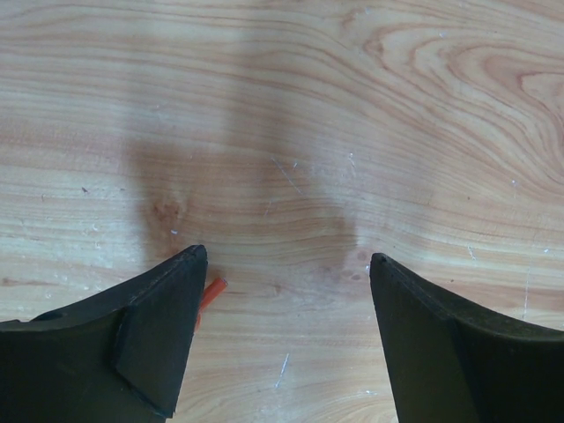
- shallower of the spot at pixel [371, 254] and the spot at pixel [60, 169]: spot at pixel [60, 169]
- distance from camera to the spot at pixel [174, 173] (millimeters): 141
- Euclidean distance the spot at pixel [371, 254] to the spot at pixel [477, 121] (millimeters): 79
